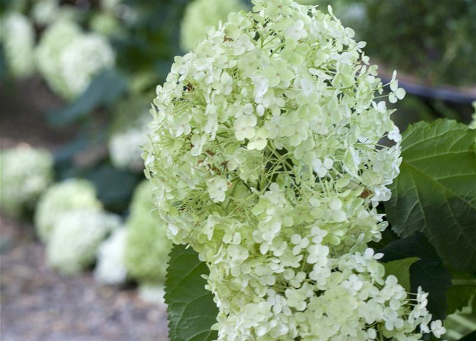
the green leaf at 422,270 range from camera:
77 cm.
